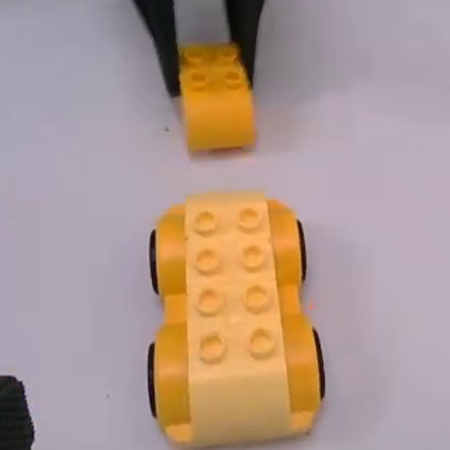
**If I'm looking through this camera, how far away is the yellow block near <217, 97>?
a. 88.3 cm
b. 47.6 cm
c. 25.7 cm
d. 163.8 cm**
c. 25.7 cm

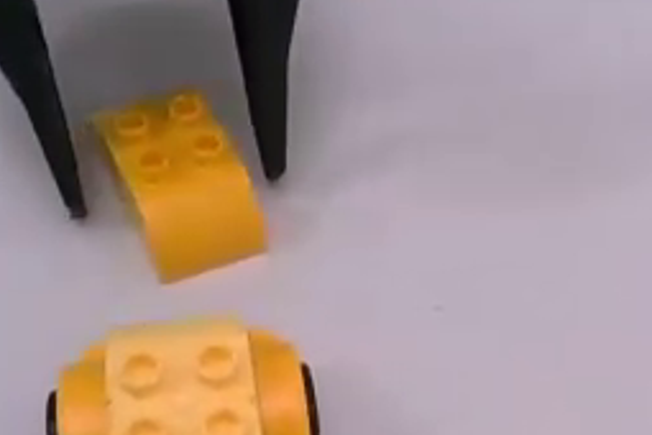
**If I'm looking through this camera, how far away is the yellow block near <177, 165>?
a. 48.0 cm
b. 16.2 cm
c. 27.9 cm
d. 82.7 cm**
c. 27.9 cm

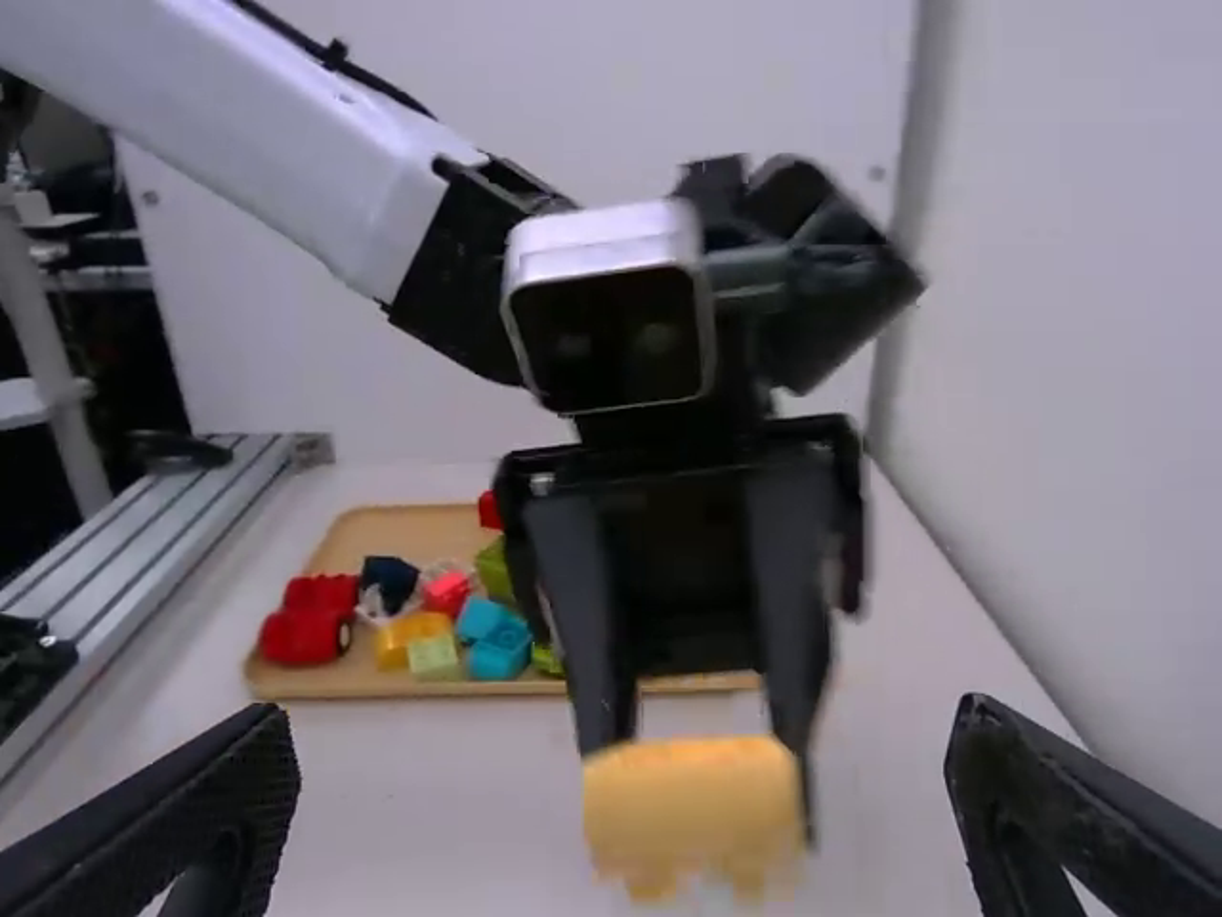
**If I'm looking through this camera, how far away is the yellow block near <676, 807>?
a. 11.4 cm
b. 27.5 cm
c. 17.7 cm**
a. 11.4 cm

